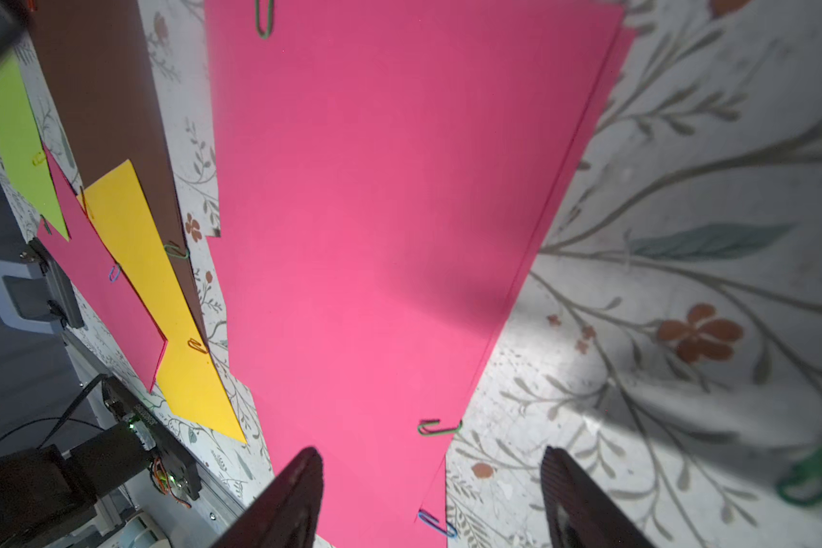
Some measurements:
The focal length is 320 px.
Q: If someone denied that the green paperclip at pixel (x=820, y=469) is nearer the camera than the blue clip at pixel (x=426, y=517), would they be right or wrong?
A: wrong
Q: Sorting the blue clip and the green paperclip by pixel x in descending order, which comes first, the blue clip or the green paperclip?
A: the green paperclip
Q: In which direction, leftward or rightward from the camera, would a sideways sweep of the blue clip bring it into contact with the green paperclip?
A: rightward
